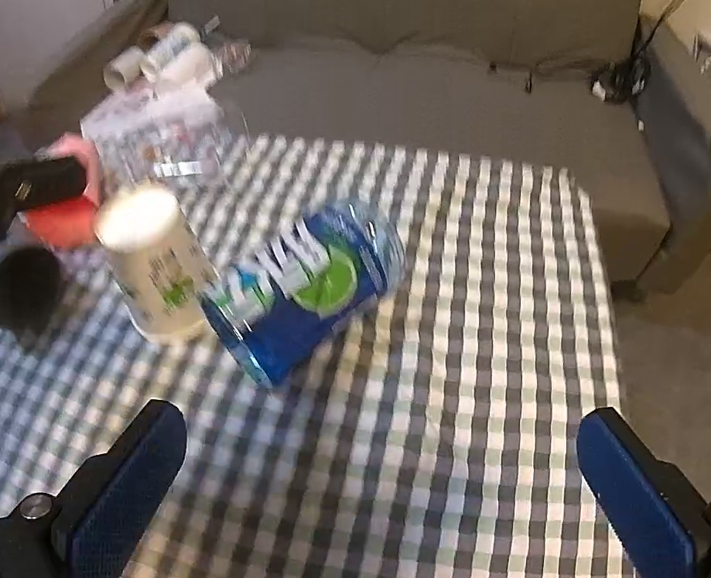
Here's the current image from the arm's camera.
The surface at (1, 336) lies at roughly 30.2 cm from the camera.
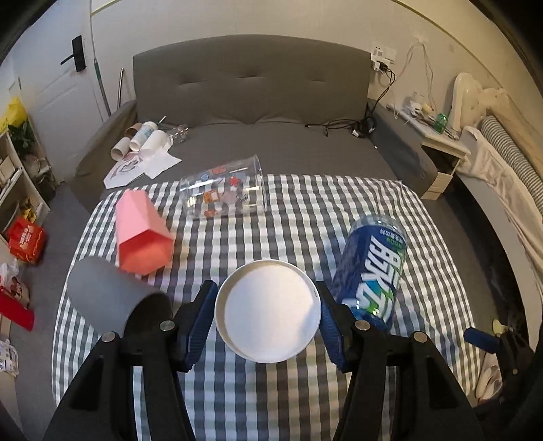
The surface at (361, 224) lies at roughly 19.7 cm from the camera.
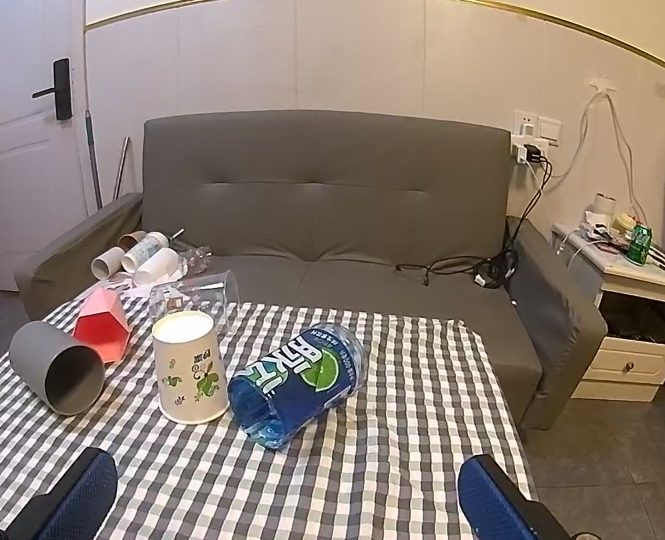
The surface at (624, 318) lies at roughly 111.2 cm from the camera.
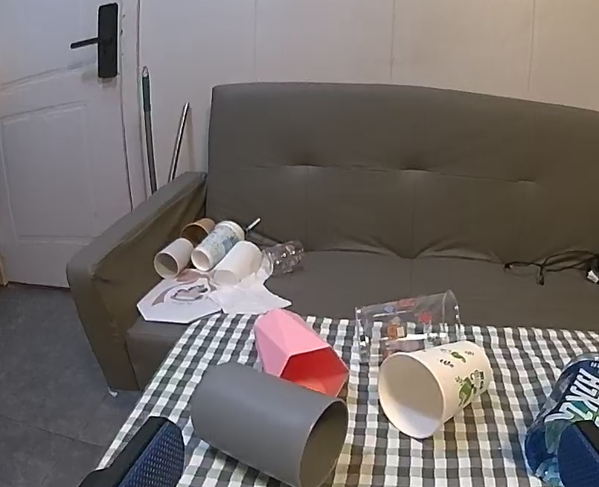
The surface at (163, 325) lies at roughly 92.4 cm from the camera.
